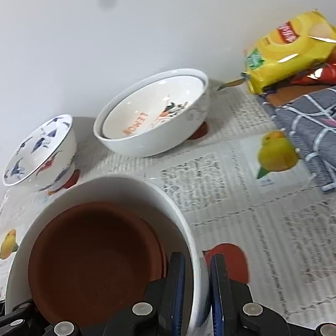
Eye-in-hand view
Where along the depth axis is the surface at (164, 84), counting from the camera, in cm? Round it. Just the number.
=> 45
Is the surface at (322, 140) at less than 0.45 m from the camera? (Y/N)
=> Y
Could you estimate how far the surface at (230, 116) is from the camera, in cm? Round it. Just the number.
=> 39
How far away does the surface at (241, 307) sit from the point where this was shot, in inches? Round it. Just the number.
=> 3
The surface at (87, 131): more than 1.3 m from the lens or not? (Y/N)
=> N
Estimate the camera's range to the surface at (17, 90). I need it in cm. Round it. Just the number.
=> 45
